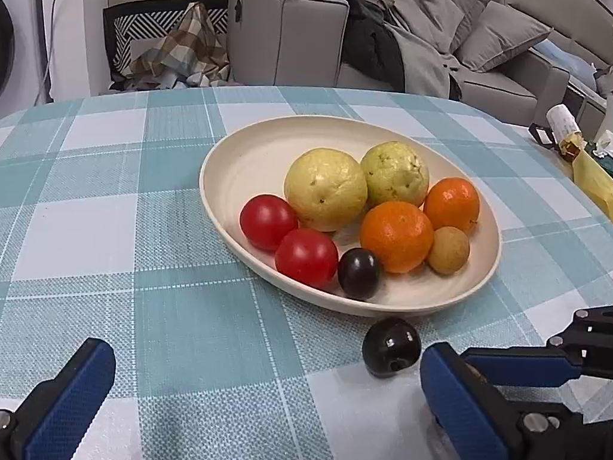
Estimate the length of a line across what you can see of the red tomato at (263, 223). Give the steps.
Physical size ~ 2.8 cm
Opposite edges: (248, 239), (285, 201)
Size in pixels = sqrt((285 - 248)**2 + (239 - 201)**2) = 53 px
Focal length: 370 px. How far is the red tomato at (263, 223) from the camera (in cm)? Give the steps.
Depth = focal length * physical size / size in pixels = 370 * 2.8 / 53 = 19.5 cm
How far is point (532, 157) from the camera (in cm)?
37.7
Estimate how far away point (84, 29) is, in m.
0.849
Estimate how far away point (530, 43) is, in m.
1.076
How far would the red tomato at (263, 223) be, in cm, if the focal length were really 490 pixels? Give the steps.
Depth = focal length * physical size / size in pixels = 490 * 2.8 / 53 = 25.9 cm
